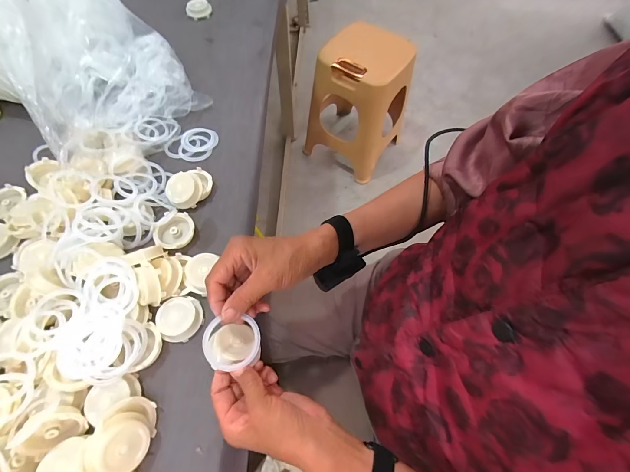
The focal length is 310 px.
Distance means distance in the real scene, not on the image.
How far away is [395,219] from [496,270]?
162 millimetres

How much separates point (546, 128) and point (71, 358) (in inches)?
20.64

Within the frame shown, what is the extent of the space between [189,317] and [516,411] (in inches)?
13.57

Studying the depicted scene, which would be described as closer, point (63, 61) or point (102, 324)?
point (102, 324)

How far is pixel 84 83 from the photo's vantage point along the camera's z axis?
1.809 ft

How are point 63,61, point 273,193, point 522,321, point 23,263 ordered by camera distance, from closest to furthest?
point 522,321 → point 23,263 → point 63,61 → point 273,193

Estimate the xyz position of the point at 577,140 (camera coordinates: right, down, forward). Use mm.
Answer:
(174, -63, 202)

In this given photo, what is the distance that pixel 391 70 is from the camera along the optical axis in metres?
1.048

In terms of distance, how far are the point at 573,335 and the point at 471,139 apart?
0.781 ft

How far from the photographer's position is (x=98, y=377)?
338mm

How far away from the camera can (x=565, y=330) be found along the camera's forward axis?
181mm

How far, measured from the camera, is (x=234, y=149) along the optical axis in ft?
1.813

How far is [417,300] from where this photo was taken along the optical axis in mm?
329

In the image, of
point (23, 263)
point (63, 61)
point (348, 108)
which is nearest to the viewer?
point (23, 263)

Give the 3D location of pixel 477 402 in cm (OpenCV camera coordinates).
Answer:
(12.2, 12.5, 22.9)

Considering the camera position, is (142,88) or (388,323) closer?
(388,323)

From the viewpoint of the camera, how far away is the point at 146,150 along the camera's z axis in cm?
51.4

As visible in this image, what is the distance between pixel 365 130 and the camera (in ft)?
4.059

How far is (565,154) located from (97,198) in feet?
1.706

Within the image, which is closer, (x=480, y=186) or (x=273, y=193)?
(x=480, y=186)

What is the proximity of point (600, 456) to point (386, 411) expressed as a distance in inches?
9.47

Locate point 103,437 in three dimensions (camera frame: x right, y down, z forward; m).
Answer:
(-0.208, 0.198, 0.300)

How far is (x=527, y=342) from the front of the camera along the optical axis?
0.657 feet
